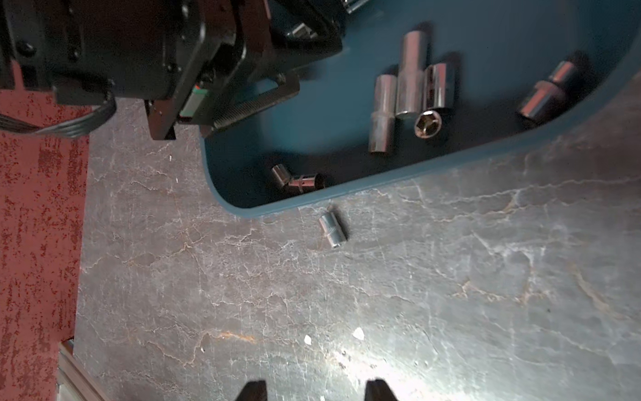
[INFO] spatial distance the box near (495, 12) to pixel (367, 1): 86 millimeters.
[INFO] the box near (495, 12) observed depth: 193 millimeters.
[INFO] pixel (367, 1) depth from viewpoint: 233 millimeters.
[INFO] Distance (the grey veined desktop near (495, 310), pixel (167, 20)): 220 millimeters.
[INFO] d(pixel (598, 323), pixel (567, 218)): 52 millimeters.
[INFO] depth at the grey veined desktop near (495, 310): 184 millimeters.
